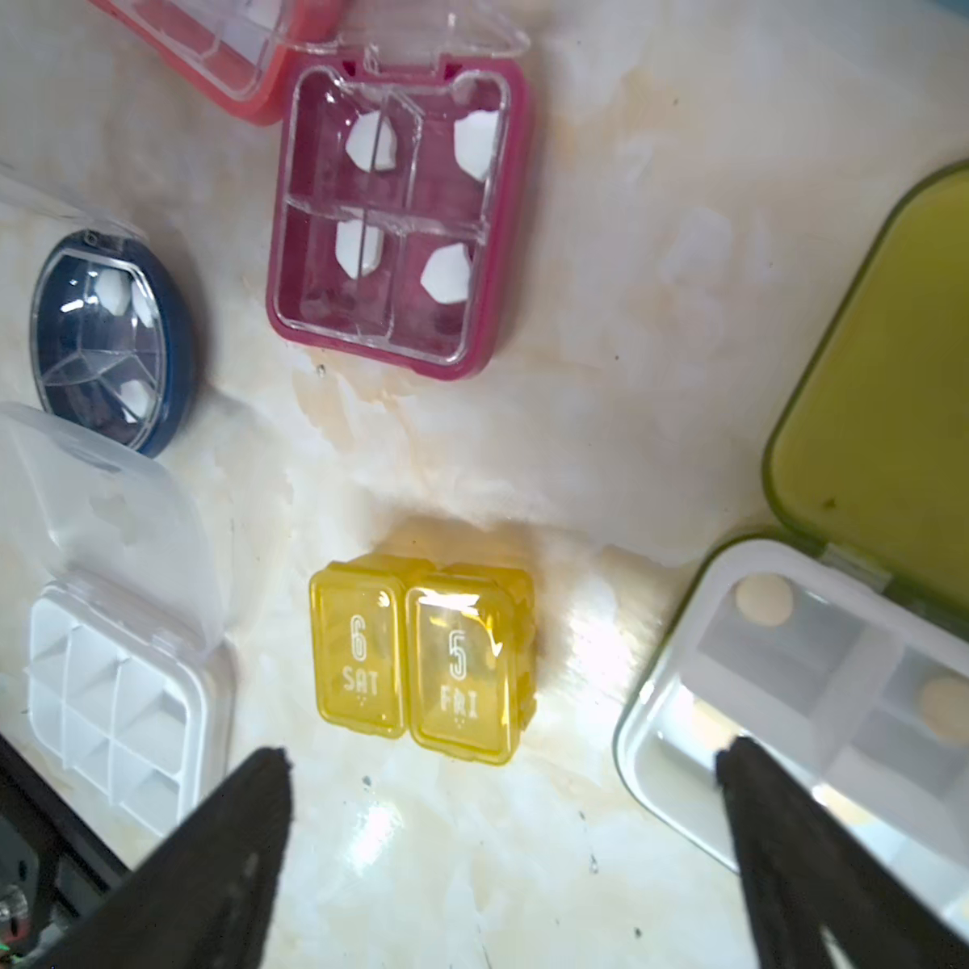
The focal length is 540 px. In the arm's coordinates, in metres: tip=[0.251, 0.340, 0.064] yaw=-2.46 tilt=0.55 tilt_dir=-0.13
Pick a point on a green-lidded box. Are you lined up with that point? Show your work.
Green-lidded box: at (939, 755)
Spot straight below the gripper: (592, 664)
Gap right in the image ≈ 0.075 m
Gap up in the image ≈ -0.006 m
Image right, in the arm's axes = (cos(yaw), sin(yaw)) = (cos(-2.46), sin(-2.46)) = (-0.777, -0.630)
Image up, in the arm's axes = (-sin(yaw), cos(yaw)) = (0.630, -0.777)
Move = gap right × image right + gap up × image up = 0.075 × (-0.777, -0.630) + (-0.006) × (0.630, -0.777) = (-0.062, -0.043) m
New position = tip + move = (0.251, 0.340) + (-0.062, -0.043) = (0.189, 0.297) m
Length of the move = √((-0.062)² + (-0.043)²) = 0.075 m
Lined up (within 0.02 m)? 0.075 ≥ 0.02, so no
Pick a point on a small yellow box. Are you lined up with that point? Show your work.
Small yellow box: at (419, 659)
Spot straight below the gripper: (592, 664)
Gap right in the image ≈ -0.038 m
Gap up in the image ≈ 0.004 m
Image right, in the arm's axes = (cos(yaw), sin(yaw)) = (cos(-2.46), sin(-2.46)) = (-0.777, -0.630)
Image up, in the arm's axes = (-sin(yaw), cos(yaw)) = (0.630, -0.777)
Move = gap right × image right + gap up × image up = -0.038 × (-0.777, -0.630) + 0.004 × (0.630, -0.777) = (0.032, 0.021) m
New position = tip + move = (0.251, 0.340) + (0.032, 0.021) = (0.283, 0.361) m
Length of the move = √(0.032² + 0.021²) = 0.038 m
Lined up (within 0.02 m)? 0.038 ≥ 0.02, so no
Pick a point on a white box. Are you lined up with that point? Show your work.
White box: at (119, 720)
Spot straight below the gripper: (592, 664)
Gap right in the image ≈ -0.171 m
Gap up in the image ≈ -0.042 m
Image right, in the arm's axes = (cos(yaw), sin(yaw)) = (cos(-2.46), sin(-2.46)) = (-0.777, -0.630)
Image up, in the arm's axes = (-sin(yaw), cos(yaw)) = (0.630, -0.777)
Move = gap right × image right + gap up × image up = -0.171 × (-0.777, -0.630) + (-0.042) × (0.630, -0.777) = (0.106, 0.140) m
New position = tip + move = (0.251, 0.340) + (0.106, 0.140) = (0.357, 0.480) m
Length of the move = √(0.106² + 0.140²) = 0.176 m
Lined up (within 0.02 m)? 0.176 ≥ 0.02, so no
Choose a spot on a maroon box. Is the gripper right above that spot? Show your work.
Maroon box: at (389, 219)
Spot straight below the gripper: (592, 664)
Gap right in the image ≈ -0.052 m
Gap up in the image ≈ 0.109 m
Image right, in the arm's axes = (cos(yaw), sin(yaw)) = (cos(-2.46), sin(-2.46)) = (-0.777, -0.630)
Image up, in the arm's axes = (-sin(yaw), cos(yaw)) = (0.630, -0.777)
Move = gap right × image right + gap up × image up = -0.052 × (-0.777, -0.630) + 0.109 × (0.630, -0.777) = (0.109, -0.052) m
New position = tip + move = (0.251, 0.340) + (0.109, -0.052) = (0.360, 0.288) m
Length of the move = √(0.109² + (-0.052)²) = 0.121 m
Lined up (within 0.02 m)? 0.121 ≥ 0.02, so no
